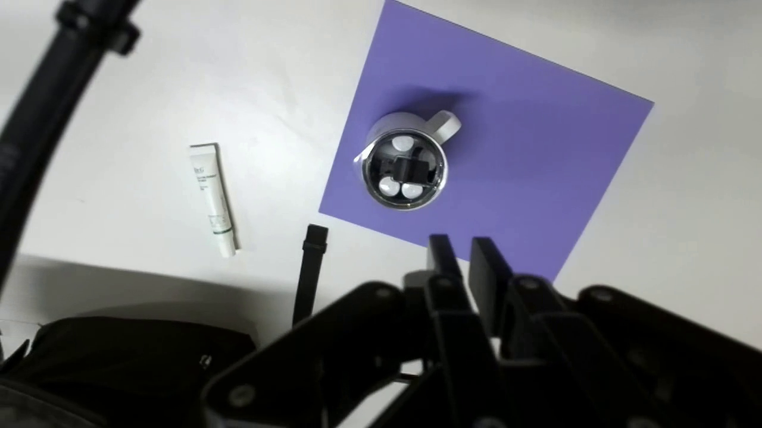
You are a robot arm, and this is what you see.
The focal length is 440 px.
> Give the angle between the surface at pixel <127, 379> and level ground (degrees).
81
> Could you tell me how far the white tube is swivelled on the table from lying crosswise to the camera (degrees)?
83
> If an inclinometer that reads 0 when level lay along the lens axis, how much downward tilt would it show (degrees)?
67
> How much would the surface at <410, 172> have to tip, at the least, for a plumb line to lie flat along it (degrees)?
76
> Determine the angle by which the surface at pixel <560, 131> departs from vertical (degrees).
90
